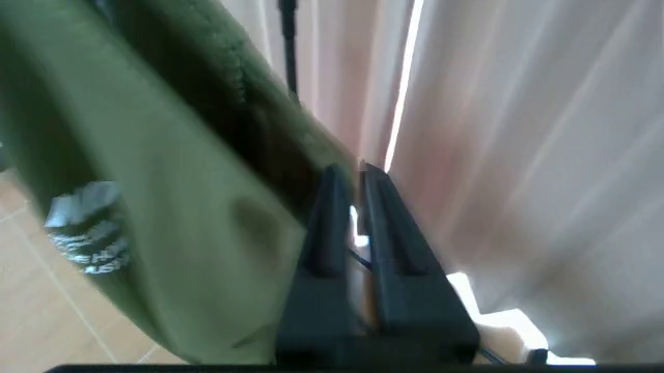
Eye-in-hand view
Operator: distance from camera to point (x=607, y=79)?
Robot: ~19.2 inches
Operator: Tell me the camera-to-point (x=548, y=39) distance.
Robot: ~19.6 inches
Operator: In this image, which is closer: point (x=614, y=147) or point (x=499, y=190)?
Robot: Point (x=614, y=147)
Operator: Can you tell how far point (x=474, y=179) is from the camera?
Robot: ~30.1 inches
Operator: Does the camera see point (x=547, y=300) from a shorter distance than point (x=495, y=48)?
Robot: Nope
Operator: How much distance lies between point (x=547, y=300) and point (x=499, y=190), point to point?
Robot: ~15.9 inches
